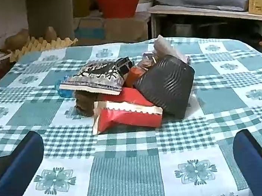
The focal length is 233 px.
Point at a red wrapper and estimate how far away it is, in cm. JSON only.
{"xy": [130, 116], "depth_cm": 31.0}
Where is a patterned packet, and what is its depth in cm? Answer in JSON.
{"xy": [96, 76], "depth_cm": 33.8}
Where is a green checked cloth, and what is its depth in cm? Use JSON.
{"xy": [137, 185], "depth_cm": 22.6}
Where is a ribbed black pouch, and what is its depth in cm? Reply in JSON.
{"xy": [167, 88], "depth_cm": 33.8}
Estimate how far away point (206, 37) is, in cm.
127.8
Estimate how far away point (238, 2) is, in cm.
101.8
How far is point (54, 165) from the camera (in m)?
0.253
